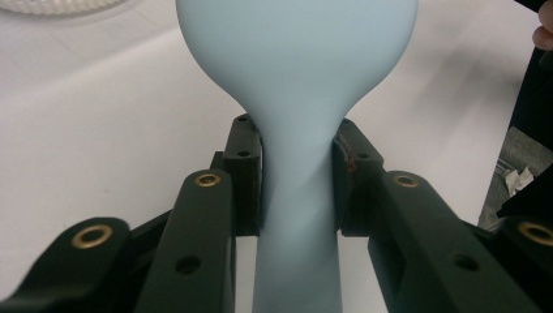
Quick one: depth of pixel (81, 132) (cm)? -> 15.9 cm
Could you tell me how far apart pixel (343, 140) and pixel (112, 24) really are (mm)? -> 211 mm
